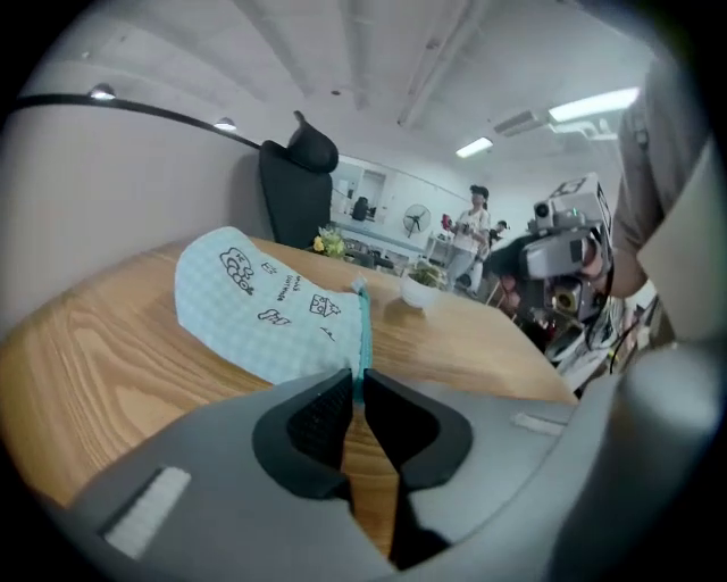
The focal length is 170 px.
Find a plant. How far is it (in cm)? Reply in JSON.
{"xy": [425, 273], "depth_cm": 26.2}
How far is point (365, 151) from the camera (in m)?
4.01
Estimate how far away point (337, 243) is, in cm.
76.9
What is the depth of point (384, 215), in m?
4.83
